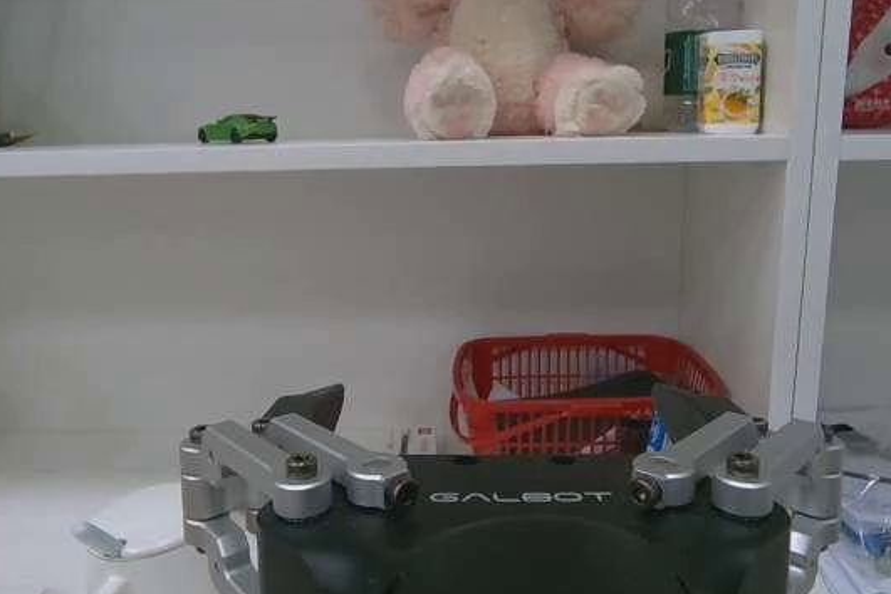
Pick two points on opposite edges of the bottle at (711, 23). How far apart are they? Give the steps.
Real size ≈ 5.7 cm
Opposite edges: (666, 21), (736, 25)
Size in the image = sqrt((736 - 666)^2 + (25 - 21)^2) = 70 px
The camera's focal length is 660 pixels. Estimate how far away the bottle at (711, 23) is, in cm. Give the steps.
Distance = focal length * real size / size in the image = 660 * 5.7 / 70 = 53.7 cm
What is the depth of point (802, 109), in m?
0.472
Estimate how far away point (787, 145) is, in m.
0.477
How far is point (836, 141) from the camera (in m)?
0.476
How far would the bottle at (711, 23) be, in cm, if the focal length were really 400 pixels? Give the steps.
Distance = focal length * real size / size in the image = 400 * 5.7 / 70 = 32.6 cm
